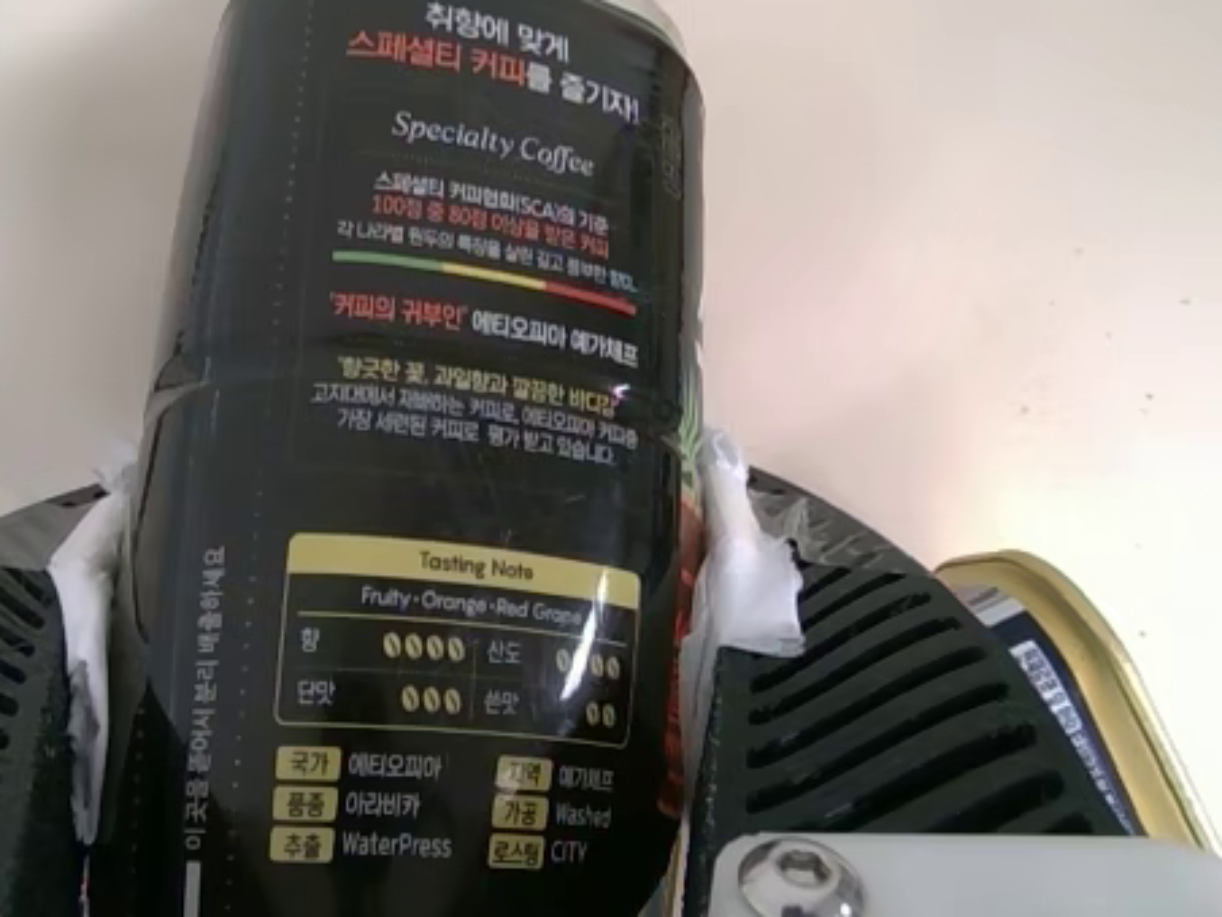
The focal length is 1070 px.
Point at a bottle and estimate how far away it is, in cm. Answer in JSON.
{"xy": [390, 807], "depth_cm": 8.6}
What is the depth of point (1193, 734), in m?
0.206
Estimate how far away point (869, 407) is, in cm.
20.7
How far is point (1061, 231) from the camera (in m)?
0.212
